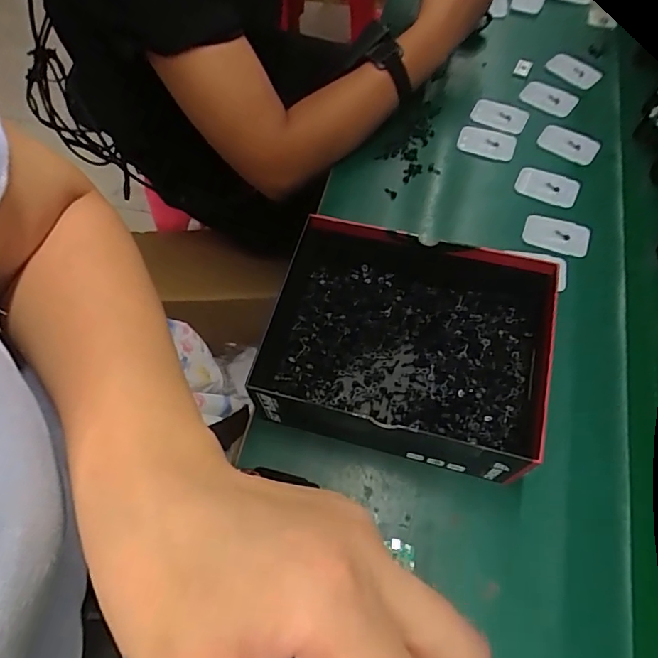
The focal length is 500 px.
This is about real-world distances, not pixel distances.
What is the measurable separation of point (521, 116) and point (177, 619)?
71.7 centimetres

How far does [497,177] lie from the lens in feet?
2.054

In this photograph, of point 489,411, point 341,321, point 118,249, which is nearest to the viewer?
point 118,249

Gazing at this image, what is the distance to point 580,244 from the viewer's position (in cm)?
56.8

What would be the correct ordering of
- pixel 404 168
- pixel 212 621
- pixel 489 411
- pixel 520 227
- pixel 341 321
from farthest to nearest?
pixel 404 168 > pixel 520 227 > pixel 341 321 > pixel 489 411 > pixel 212 621

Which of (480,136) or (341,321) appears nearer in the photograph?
(341,321)

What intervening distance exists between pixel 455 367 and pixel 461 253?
0.363 feet

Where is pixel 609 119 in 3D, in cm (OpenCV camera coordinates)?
(35.8, -26.7, 63.9)

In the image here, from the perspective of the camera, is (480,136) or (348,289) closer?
(348,289)

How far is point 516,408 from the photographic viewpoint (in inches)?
17.92

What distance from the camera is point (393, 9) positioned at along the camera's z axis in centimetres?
77.1

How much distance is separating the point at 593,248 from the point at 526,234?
7.4 centimetres

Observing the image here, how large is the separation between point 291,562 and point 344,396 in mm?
361

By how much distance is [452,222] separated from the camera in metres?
0.589

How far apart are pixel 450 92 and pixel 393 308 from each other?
379 millimetres

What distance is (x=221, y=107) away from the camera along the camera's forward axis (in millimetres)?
565

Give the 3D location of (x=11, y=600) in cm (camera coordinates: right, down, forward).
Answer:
(-8.7, 7.4, 13.7)

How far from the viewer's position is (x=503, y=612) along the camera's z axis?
0.410 m

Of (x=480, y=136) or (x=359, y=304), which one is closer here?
(x=359, y=304)

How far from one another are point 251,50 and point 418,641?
601 millimetres

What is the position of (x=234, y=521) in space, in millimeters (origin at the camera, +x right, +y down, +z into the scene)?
(-27, 55, 142)

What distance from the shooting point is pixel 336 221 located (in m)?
0.490

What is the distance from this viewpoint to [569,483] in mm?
449
